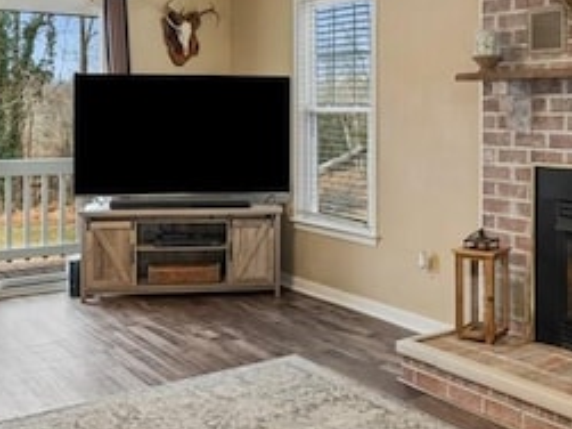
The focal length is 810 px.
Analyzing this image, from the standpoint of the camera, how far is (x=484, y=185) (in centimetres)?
416

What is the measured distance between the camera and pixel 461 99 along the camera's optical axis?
4382 millimetres

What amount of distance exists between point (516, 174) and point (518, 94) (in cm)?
41

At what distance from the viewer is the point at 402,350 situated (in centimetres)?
382

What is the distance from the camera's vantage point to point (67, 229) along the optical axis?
6.30 metres

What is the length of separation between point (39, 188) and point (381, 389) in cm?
334

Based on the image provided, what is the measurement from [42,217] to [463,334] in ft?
11.5

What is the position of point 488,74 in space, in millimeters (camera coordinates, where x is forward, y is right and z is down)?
(3814, 989, -680)

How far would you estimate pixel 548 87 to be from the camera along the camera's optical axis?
3752 mm

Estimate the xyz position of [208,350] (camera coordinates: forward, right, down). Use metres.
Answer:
(4.53, -0.40, 0.71)

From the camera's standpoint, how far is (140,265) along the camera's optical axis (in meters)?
5.72

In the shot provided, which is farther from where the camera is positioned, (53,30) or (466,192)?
(53,30)

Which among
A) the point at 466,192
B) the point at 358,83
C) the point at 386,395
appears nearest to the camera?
the point at 386,395

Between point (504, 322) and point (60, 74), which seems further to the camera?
point (60, 74)

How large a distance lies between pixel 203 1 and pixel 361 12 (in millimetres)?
1690

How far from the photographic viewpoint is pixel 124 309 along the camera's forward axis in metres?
5.49

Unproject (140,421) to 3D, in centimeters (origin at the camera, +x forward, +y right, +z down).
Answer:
(355, -59, 84)

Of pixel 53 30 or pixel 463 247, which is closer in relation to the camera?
pixel 463 247

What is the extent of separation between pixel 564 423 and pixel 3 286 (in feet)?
13.6

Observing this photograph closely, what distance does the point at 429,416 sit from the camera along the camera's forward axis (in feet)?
11.4

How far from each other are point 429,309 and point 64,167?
296 centimetres

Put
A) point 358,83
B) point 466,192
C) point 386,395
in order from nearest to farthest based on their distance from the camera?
point 386,395
point 466,192
point 358,83

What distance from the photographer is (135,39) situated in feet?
20.0
